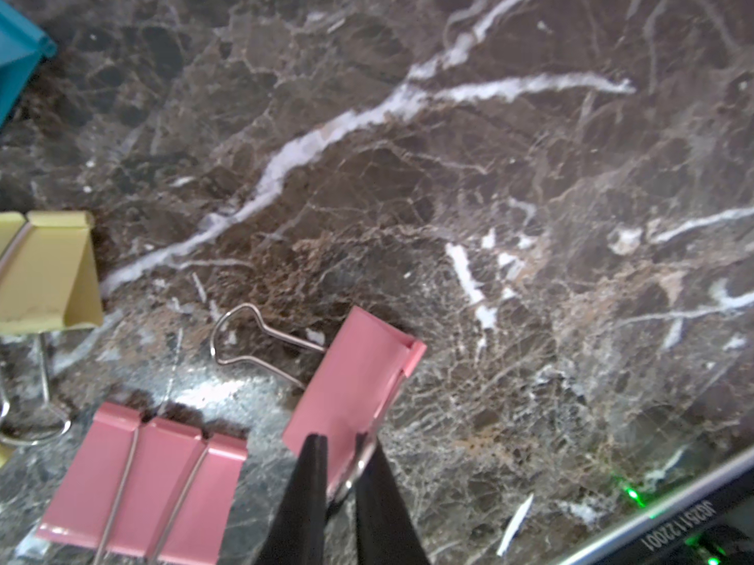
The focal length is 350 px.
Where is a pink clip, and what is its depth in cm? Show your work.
Pixel: (142, 499)
Edge pixels: (68, 471), (227, 516)
Apparent size = sqrt((227 - 68)^2 + (516 - 471)^2) = 165 px
Physical size ≈ 4.9 cm
Depth = focal length * physical size / apparent size = 350 * 4.9 / 165 = 10.4 cm
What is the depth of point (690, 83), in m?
0.138
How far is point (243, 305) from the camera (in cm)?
11.9
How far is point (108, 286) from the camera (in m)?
0.110
